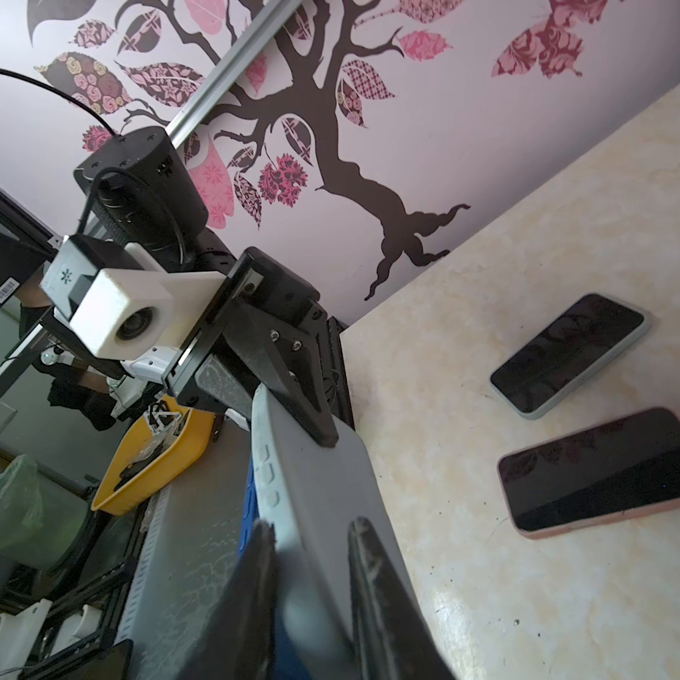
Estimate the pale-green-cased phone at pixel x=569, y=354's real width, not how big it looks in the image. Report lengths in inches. Approx. 2.8 in
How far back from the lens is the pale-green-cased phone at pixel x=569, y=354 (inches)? Approx. 15.8 in
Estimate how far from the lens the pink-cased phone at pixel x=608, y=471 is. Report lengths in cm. Approx. 31.7 cm
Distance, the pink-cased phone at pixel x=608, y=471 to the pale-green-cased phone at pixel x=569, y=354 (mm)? Approx. 123 mm
